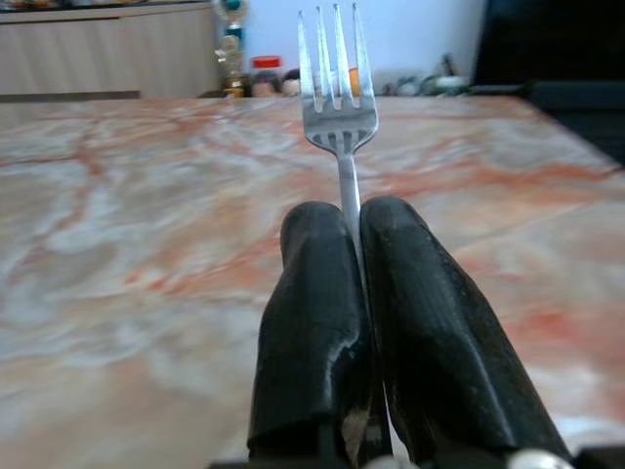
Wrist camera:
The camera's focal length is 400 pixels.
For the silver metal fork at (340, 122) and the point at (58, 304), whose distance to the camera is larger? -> the point at (58, 304)
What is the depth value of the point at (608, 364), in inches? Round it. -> 8 inches
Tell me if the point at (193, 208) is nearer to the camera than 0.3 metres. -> no
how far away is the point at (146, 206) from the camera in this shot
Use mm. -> 400 millimetres
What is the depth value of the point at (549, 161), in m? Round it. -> 0.46 metres
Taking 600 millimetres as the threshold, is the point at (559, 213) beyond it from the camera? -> no
